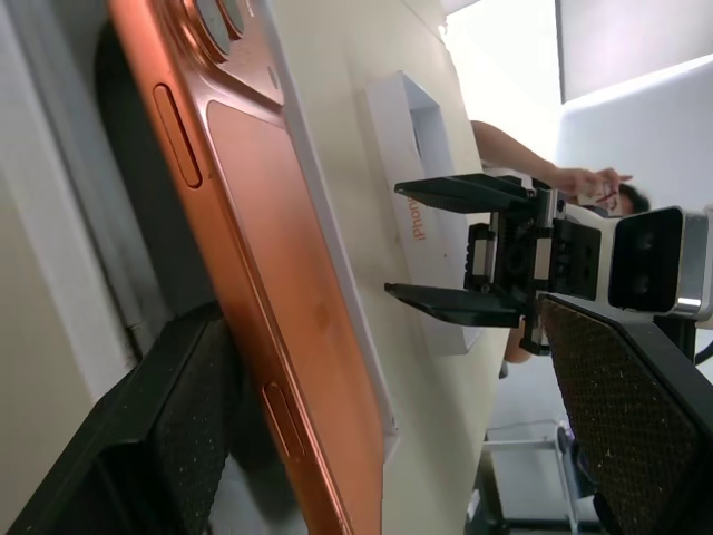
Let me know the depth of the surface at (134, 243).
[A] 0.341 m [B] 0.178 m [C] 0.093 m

C

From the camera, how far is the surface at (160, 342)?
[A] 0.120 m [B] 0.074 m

B

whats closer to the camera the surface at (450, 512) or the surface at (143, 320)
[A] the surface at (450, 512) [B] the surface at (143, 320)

B

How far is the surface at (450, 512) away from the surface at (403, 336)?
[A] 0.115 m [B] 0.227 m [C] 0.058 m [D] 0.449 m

A

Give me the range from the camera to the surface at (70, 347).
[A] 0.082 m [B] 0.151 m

A

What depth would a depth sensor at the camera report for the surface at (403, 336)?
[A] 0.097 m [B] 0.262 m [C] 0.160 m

B

